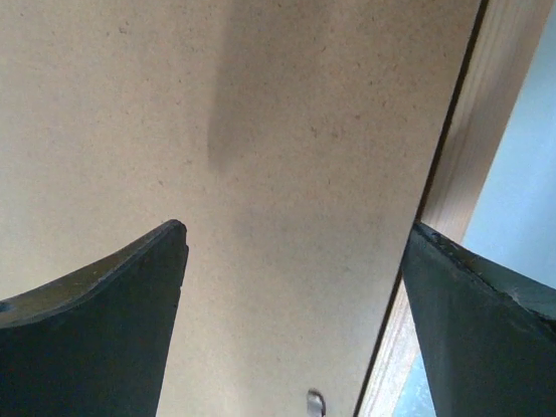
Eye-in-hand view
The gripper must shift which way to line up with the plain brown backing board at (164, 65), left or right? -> Left for the plain brown backing board at (164, 65).
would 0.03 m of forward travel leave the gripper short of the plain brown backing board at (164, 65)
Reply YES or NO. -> YES
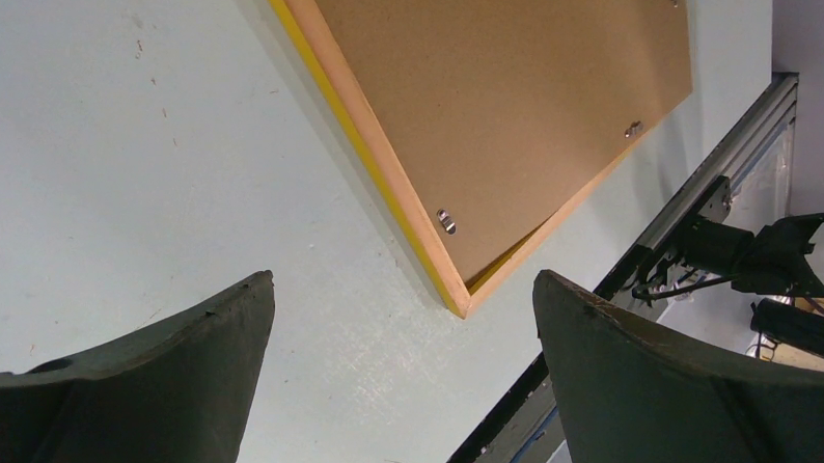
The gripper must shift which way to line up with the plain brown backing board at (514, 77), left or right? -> Right for the plain brown backing board at (514, 77).
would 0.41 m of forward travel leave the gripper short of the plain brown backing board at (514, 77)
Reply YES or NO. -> NO
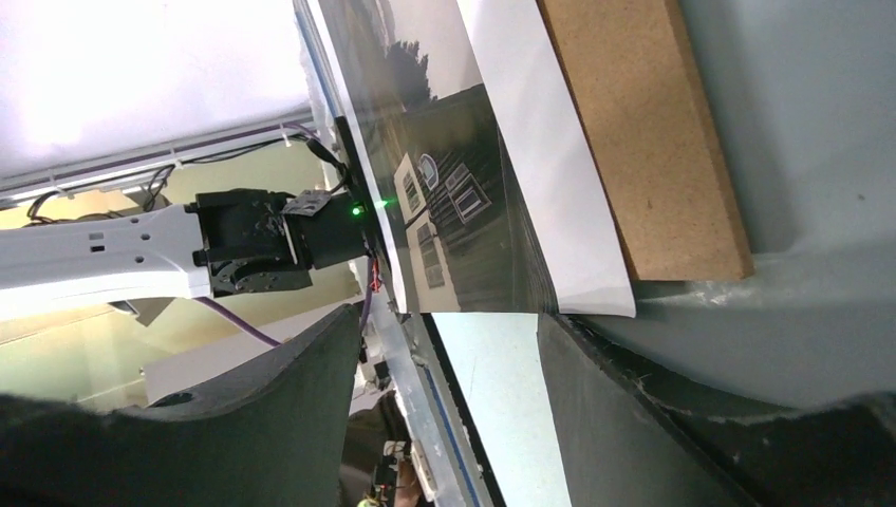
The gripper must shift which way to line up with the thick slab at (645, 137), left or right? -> Right for the thick slab at (645, 137).
